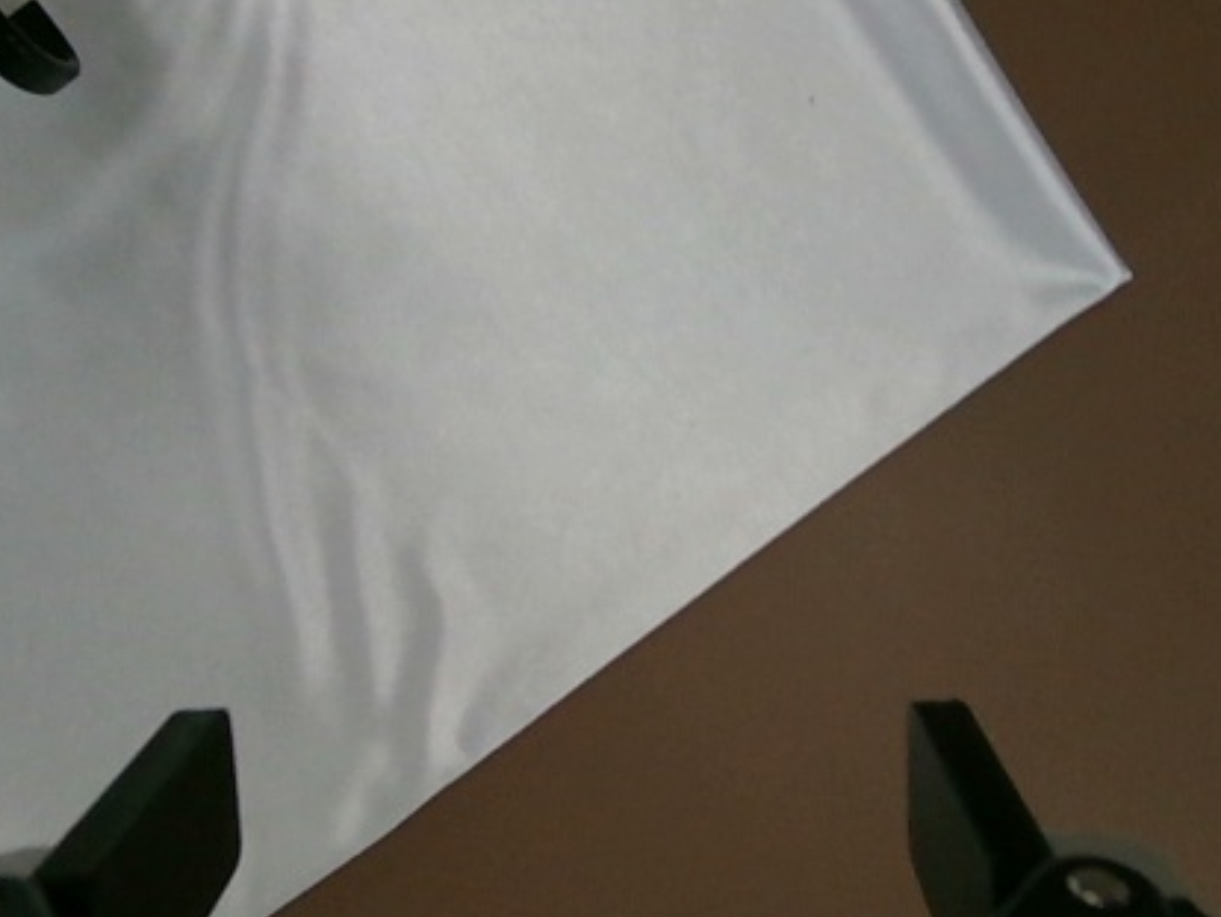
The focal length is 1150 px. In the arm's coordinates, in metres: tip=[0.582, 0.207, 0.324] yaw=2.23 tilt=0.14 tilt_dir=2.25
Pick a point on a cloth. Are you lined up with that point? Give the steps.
Cloth: at (541, 175)
Spot straight below the gripper: (507, 362)
Error right in the picture ≈ 0.016 m
Error up in the picture ≈ 0.078 m
Picture right, in the arm's axes = (cos(yaw), sin(yaw)) = (cos(2.23), sin(2.23)) = (-0.612, 0.790)
Picture up, in the arm's axes = (-sin(yaw), cos(yaw)) = (-0.790, -0.612)
Move = error right · picture right + error up · picture up = 0.016 · (-0.612, 0.790) + 0.078 · (-0.790, -0.612) = (-0.071, -0.035) m
New position = tip + move = (0.582, 0.207) + (-0.071, -0.035) = (0.511, 0.172) m
Distance to move = √((-0.071)² + (-0.035)²) = 0.079 m
Lined up (within 0.02 m)? 0.079 ≥ 0.02, so no
